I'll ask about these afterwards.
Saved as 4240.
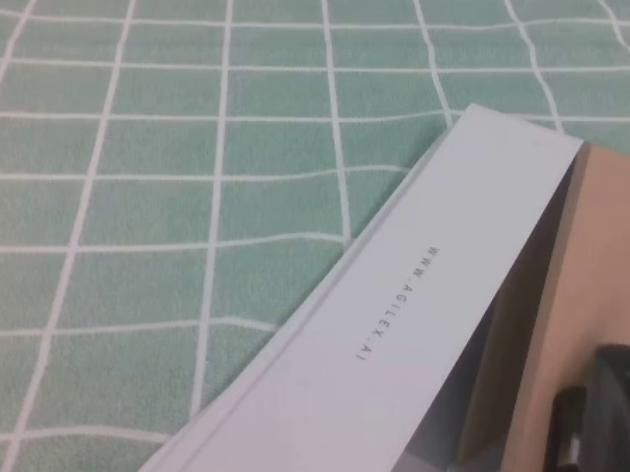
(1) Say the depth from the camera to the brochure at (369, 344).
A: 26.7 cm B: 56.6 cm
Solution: A
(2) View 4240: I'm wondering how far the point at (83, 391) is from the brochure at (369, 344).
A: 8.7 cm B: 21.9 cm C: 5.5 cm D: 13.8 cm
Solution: A
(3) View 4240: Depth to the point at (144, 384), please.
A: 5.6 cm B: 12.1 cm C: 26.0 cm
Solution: C
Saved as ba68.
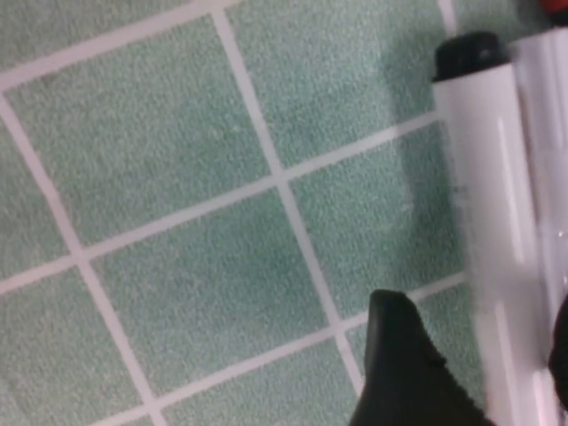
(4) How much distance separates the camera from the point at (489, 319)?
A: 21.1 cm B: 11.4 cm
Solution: B
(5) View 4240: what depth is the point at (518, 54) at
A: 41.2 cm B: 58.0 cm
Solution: A
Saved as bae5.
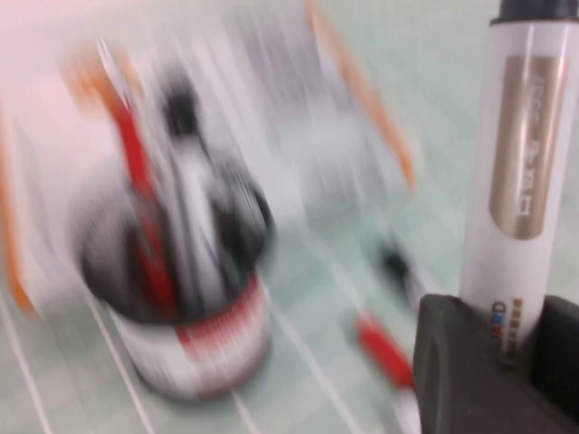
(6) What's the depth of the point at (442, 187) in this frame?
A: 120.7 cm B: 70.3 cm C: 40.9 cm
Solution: C
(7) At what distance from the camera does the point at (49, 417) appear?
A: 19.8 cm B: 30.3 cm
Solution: B
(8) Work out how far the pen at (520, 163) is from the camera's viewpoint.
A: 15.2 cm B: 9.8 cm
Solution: B
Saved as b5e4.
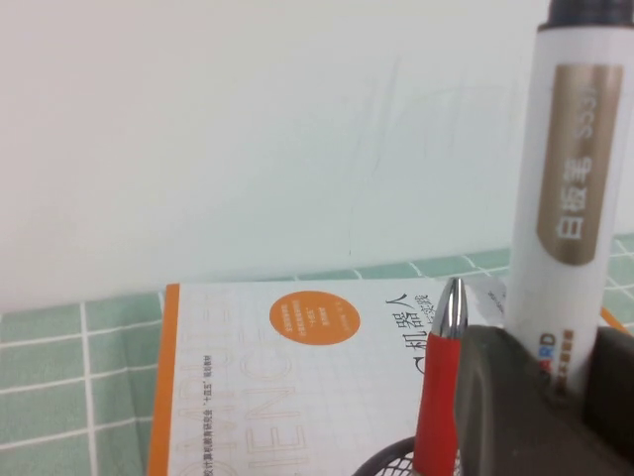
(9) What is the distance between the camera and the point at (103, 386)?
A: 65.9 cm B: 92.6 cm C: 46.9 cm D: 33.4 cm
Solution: D
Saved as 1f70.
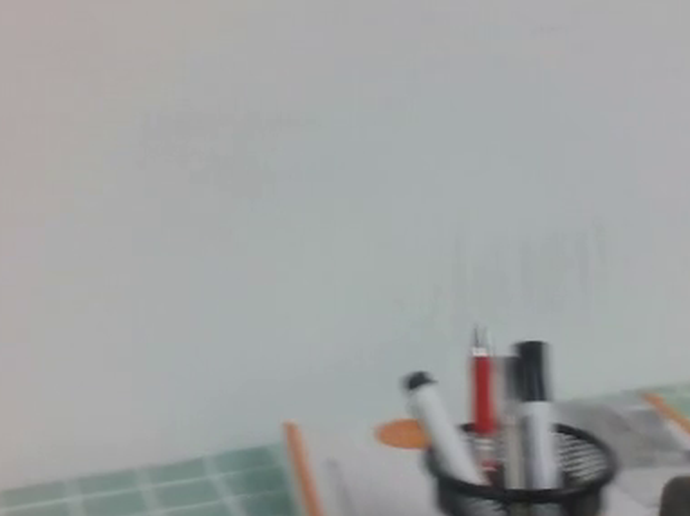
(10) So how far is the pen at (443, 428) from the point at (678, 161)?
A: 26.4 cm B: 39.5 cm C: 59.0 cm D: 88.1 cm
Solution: B
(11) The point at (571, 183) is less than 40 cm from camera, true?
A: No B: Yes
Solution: A
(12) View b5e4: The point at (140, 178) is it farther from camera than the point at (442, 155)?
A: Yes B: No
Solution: B
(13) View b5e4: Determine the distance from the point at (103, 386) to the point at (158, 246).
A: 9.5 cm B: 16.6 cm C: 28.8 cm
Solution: A
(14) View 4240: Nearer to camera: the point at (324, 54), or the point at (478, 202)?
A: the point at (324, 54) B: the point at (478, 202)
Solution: B
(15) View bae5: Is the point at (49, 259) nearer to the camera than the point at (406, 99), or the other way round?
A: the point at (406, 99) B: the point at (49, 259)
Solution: B
